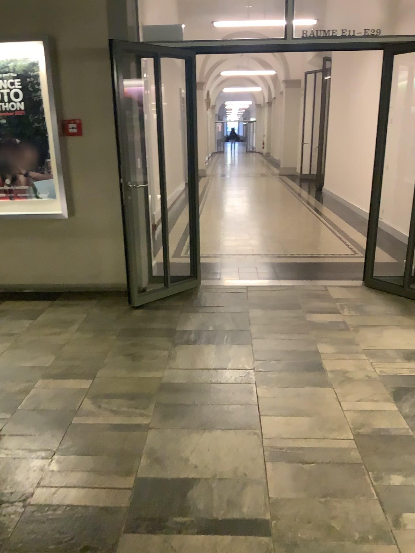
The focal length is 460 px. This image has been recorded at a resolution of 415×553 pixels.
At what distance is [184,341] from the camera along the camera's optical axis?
132 inches

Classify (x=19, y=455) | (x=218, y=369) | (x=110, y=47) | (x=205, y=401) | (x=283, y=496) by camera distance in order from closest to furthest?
1. (x=283, y=496)
2. (x=19, y=455)
3. (x=205, y=401)
4. (x=218, y=369)
5. (x=110, y=47)

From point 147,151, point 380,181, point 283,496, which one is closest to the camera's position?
point 283,496

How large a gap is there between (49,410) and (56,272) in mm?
2118

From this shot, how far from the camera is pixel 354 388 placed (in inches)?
106

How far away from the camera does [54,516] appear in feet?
6.05

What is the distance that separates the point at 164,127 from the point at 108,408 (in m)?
2.83

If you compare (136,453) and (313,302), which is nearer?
(136,453)

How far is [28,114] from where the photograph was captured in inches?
158

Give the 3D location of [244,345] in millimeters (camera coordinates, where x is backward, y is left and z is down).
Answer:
(-3273, -268, 535)

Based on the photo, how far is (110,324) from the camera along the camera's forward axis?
3.68m

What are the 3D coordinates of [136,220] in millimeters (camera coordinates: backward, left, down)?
(-4305, 659, -469)

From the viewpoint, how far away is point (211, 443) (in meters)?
2.27

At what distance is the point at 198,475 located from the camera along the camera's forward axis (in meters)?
2.05

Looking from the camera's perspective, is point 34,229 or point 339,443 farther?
point 34,229

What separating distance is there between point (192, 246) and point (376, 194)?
5.77 ft

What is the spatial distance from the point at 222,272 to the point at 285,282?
0.68 meters

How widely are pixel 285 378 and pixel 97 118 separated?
2.71 meters

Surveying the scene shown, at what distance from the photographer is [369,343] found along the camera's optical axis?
328cm

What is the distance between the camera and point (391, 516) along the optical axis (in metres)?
1.83

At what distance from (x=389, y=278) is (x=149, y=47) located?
9.99ft

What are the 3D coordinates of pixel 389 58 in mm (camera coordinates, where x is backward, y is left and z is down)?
(-3916, -1552, -1806)
